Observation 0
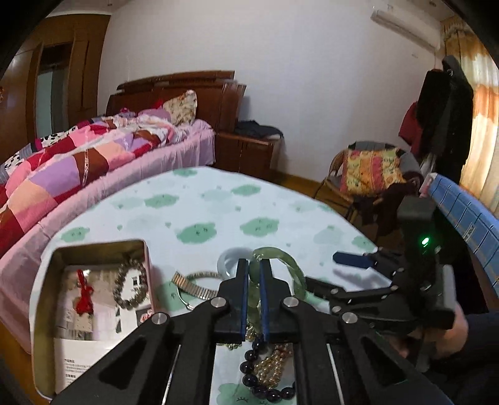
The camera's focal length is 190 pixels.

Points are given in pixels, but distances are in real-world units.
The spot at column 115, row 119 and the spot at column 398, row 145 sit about 2.62 m from each other.
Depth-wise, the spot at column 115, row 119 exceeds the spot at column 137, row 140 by 0.20 m.
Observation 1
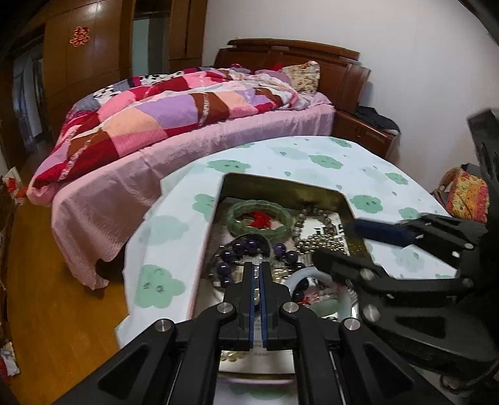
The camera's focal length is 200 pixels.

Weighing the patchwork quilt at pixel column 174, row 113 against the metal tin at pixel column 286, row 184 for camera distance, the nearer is the metal tin.
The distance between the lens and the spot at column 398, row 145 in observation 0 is 1.40 m.
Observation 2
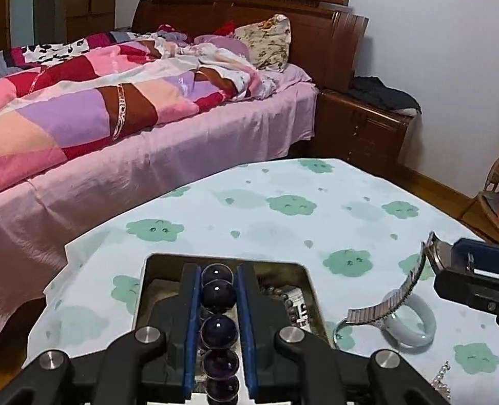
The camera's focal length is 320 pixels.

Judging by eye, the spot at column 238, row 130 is 1.18 m from the camera.
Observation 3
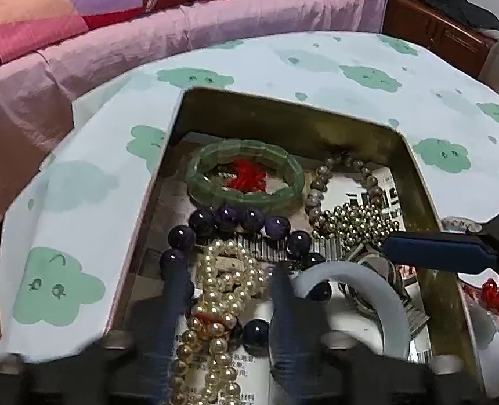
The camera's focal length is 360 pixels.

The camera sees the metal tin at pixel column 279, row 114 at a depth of 0.22 m.
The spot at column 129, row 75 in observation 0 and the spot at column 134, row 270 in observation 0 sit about 2.94 m from each other.
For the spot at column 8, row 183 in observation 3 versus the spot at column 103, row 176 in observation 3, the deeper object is the spot at column 8, row 183 in observation 3.
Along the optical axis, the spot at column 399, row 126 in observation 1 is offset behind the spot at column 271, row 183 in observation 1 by 1.09 m.
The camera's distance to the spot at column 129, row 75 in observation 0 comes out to 1.72 m.
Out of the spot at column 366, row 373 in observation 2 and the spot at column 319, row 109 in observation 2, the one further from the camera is the spot at column 319, row 109 in observation 2.
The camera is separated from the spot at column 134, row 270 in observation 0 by 0.21 m.
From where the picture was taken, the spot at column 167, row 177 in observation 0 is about 0.41 m away.
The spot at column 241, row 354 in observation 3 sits 0.15 m from the camera.
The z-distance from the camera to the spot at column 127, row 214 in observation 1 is 0.64 m.
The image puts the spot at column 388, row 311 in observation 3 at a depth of 0.16 m.
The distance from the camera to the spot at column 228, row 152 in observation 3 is 0.22 m.
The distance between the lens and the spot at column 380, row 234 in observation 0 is 0.89 m.
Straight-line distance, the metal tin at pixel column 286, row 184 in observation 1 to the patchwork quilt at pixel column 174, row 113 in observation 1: 0.68 m.
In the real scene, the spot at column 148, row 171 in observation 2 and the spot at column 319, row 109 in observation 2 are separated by 1.11 m, point to point.
